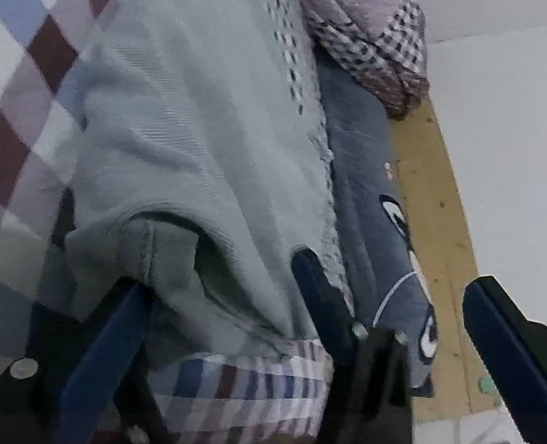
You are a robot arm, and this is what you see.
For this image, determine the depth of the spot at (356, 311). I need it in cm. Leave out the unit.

87.8

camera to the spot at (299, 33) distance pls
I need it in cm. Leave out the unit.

87.3

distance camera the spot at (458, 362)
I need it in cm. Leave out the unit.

105.1

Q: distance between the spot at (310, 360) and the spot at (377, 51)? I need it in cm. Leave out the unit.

92.7

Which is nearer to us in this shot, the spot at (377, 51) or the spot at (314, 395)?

spot at (314, 395)

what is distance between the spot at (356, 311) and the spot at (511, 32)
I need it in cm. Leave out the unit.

152.8

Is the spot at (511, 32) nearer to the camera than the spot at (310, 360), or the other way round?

spot at (310, 360)

